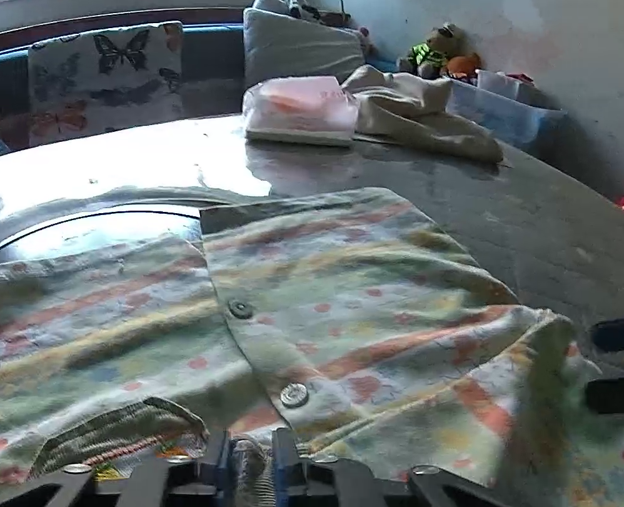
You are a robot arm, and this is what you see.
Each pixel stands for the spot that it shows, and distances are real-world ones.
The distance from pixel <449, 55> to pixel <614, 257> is 1837 millimetres.
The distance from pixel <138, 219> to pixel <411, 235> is 202 millimetres.
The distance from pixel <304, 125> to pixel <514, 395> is 387 millimetres.
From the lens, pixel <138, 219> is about 334 millimetres away.
